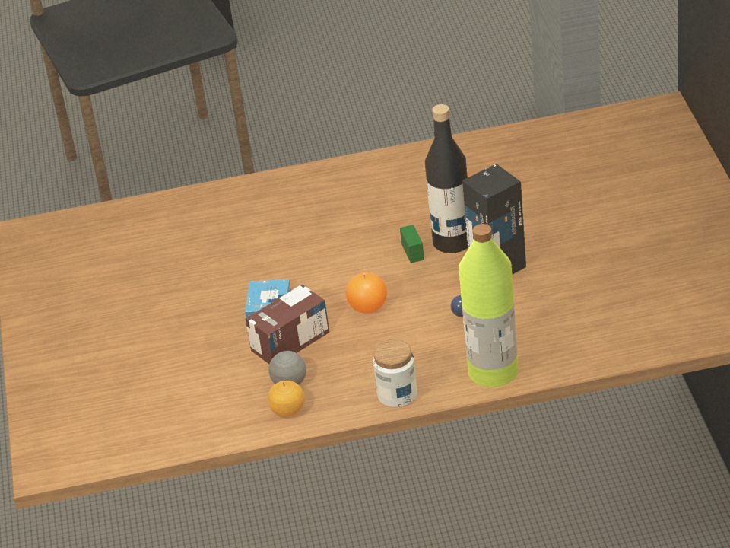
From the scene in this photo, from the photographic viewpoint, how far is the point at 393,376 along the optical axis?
348.6 cm

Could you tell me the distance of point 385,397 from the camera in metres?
3.524

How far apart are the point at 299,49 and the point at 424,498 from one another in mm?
1855

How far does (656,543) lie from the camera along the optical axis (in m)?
4.266

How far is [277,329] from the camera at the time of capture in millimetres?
3612

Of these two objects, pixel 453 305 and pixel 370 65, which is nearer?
pixel 453 305

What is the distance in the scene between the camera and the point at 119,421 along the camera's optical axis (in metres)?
3.580

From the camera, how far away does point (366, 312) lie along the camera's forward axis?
146.42 inches

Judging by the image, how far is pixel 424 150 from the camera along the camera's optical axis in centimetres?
411.7

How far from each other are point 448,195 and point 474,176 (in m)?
0.090

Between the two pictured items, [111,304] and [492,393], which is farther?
[111,304]

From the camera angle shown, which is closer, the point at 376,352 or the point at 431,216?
the point at 376,352

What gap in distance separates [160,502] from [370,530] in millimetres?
480

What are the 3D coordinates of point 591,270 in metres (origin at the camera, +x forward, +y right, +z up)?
(3.773, 0.415, 0.006)

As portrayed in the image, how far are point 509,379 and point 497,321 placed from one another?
0.140 meters

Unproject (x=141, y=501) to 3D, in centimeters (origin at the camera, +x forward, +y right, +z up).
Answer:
(451.0, -49.1, -49.9)

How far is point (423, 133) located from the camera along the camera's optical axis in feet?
18.011
